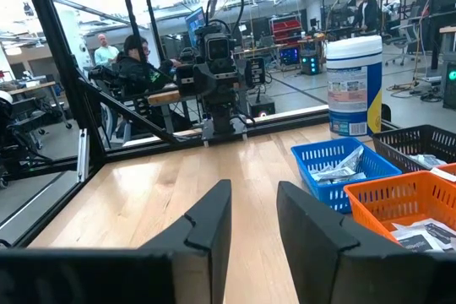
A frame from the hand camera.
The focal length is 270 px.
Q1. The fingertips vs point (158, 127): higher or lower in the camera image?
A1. In the camera image, the fingertips appear lower than point (158, 127).

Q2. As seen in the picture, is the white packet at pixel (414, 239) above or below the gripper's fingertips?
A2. In the picture, the white packet at pixel (414, 239) is below the gripper's fingertips.

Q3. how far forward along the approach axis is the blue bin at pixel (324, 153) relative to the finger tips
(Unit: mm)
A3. Around 377 millimeters forward.

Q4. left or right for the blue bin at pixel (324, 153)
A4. Going by the photo, right.

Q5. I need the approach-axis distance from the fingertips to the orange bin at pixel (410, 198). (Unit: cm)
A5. 22.3 centimeters in the pointing direction.

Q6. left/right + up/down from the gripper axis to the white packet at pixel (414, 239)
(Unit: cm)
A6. Move the gripper 19.8 centimeters right and 14.4 centimeters down.

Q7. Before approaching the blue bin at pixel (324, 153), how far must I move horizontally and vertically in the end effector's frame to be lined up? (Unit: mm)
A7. The in-plane displacement from the gripper axis to the blue bin at pixel (324, 153) amounts to 164 millimeters right and 122 millimeters down.

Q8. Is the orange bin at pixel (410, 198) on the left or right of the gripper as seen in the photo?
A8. The orange bin at pixel (410, 198)? right.

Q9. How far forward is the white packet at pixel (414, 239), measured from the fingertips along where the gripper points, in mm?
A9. 158 millimeters in the pointing direction.

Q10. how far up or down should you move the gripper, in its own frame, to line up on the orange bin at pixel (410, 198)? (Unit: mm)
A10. For the arm to point straight at the orange bin at pixel (410, 198), its up/down shift in the end effector's frame is 128 millimeters down.

